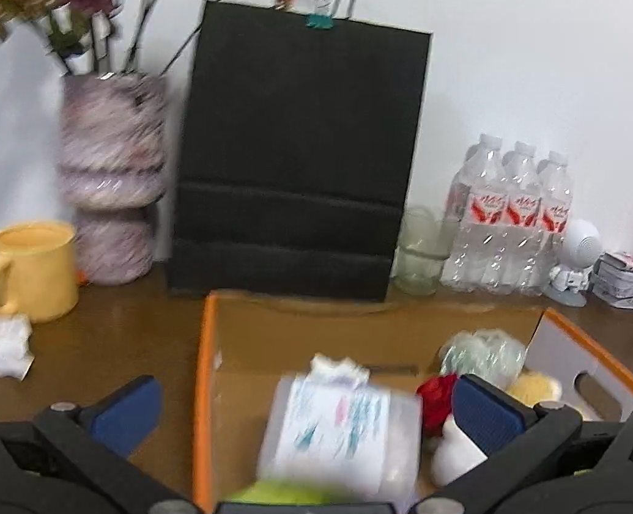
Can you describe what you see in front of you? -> I see a brown table against a white wall, with an open orange-edged box of assorted items in front of a black bag, a yellow mug, a vase of flowers and clear plastic bottles, and my two gripper fingers at the bottom.
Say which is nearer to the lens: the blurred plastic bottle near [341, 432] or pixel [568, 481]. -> Pixel [568, 481]
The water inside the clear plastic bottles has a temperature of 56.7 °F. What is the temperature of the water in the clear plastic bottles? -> 56.7 °F
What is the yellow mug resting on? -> The yellow mug is resting on the brown table.
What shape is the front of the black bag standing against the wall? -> The front of the black bag is rectangular.
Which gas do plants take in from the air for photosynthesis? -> Carbon dioxide
